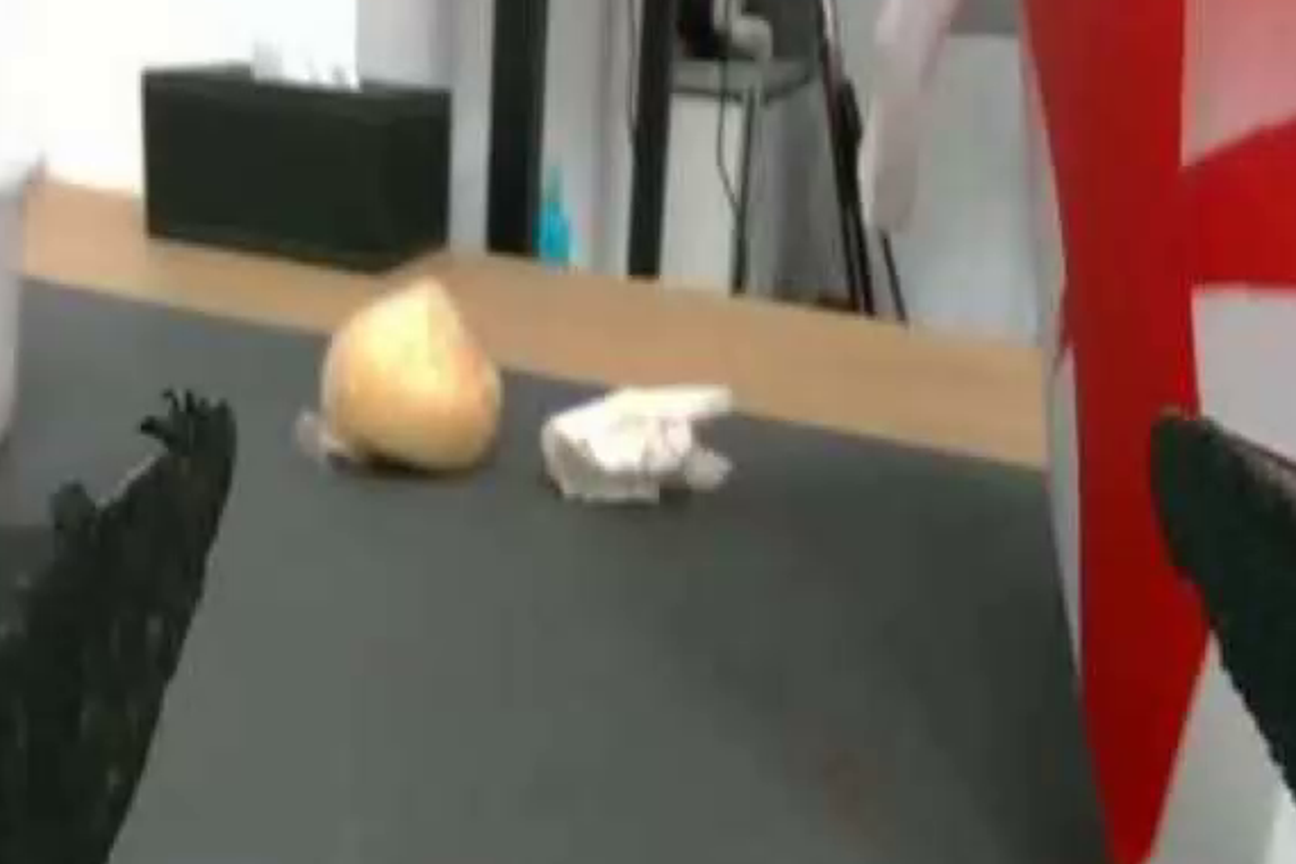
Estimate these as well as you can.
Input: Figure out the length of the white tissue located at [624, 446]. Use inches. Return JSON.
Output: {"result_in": 2.7}
